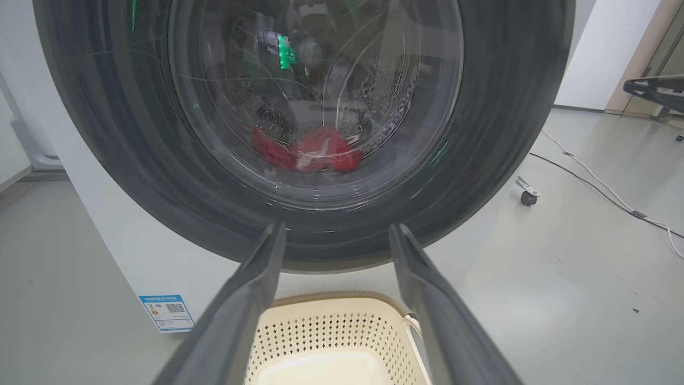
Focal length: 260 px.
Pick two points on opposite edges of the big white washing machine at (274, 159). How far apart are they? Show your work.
Actual span: about 49.4 cm
Opposite edges: (60, 159), (522, 159)
Span in the image = 522 - 60 = 462 px
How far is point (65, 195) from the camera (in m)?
0.782
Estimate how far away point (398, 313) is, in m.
0.388
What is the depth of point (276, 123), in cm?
36.6
